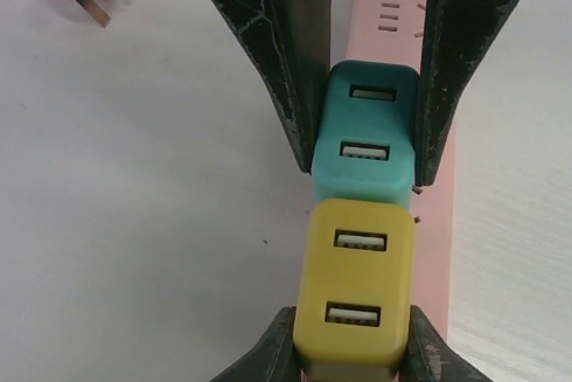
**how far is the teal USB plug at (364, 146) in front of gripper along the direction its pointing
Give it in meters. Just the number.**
0.021

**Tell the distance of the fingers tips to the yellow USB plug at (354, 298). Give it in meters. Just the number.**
0.038

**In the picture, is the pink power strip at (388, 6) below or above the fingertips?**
above

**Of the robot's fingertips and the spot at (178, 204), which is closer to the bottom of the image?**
the robot's fingertips

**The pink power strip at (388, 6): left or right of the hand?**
right

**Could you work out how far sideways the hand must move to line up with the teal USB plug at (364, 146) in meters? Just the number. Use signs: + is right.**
0.003

